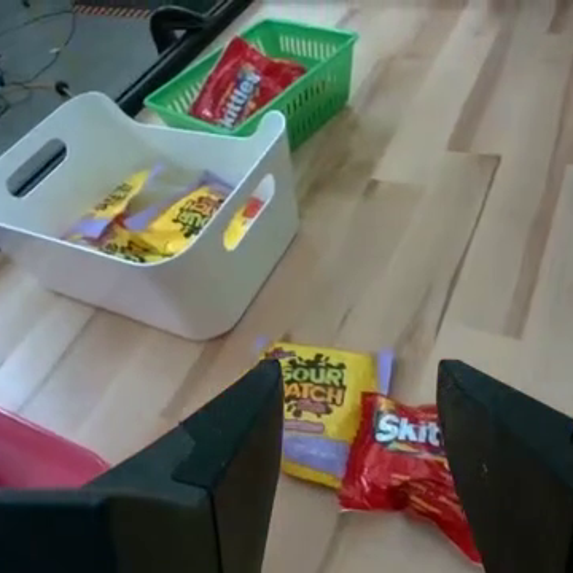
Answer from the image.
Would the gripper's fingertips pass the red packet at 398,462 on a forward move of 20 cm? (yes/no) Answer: yes
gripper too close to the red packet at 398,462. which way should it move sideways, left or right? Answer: left
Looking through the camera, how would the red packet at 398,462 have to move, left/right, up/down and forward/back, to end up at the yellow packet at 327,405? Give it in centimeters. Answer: left by 3.2 cm / up by 1.9 cm / forward by 3.0 cm
